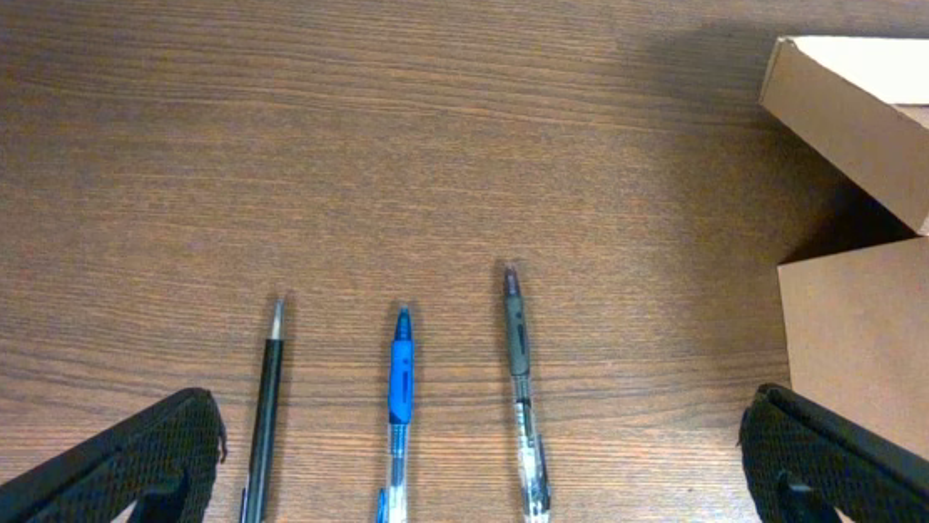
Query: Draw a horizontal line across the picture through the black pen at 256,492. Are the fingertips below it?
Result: No.
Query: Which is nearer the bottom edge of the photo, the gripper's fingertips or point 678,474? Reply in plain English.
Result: Point 678,474 is closer to the bottom edge than the gripper's fingertips.
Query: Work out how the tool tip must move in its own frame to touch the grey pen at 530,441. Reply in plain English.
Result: 0.8 in to the right, 6.0 in down and 5.1 in forward in the gripper frame.
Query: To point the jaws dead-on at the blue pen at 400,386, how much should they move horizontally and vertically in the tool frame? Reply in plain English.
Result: To line the gripper up with the blue pen at 400,386 in its own frame, it should move 1.8 in to the left and 4.8 in down.
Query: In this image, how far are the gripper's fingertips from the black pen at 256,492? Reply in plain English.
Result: It measures 8.8 in.
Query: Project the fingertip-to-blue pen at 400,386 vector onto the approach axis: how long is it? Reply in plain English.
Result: 5.4 in in the pointing direction.
